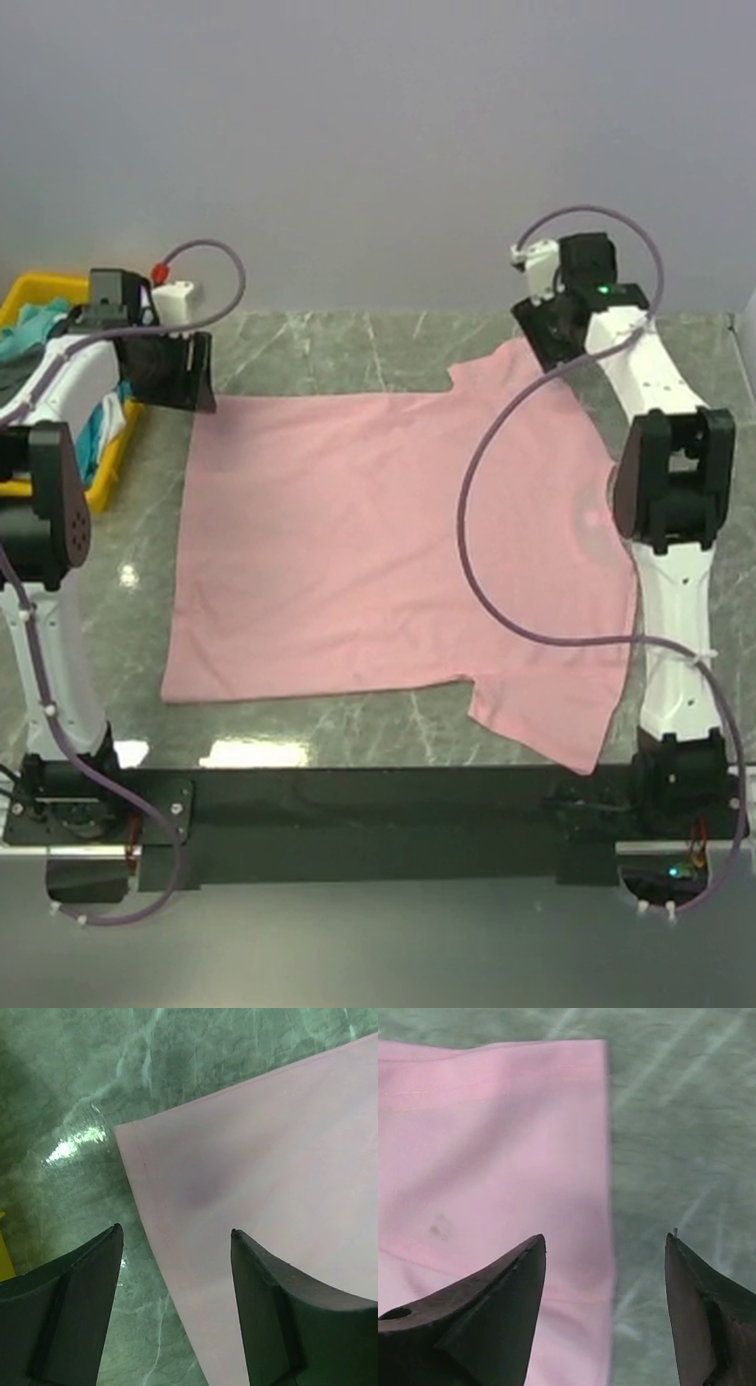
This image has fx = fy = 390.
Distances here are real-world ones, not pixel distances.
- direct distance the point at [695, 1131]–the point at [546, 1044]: 85 millimetres
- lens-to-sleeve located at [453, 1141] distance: 179 millimetres
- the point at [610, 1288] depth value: 209 millimetres
